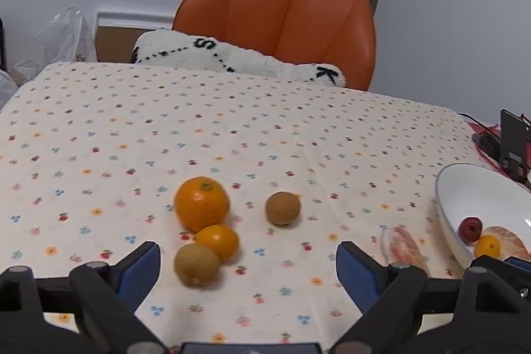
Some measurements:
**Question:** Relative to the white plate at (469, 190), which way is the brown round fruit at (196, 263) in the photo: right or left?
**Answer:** left

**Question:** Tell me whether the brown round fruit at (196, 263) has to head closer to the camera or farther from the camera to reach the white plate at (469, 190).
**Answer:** farther

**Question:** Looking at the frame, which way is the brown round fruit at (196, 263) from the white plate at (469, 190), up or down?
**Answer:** down

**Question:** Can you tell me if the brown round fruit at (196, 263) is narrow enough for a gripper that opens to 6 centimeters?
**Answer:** yes

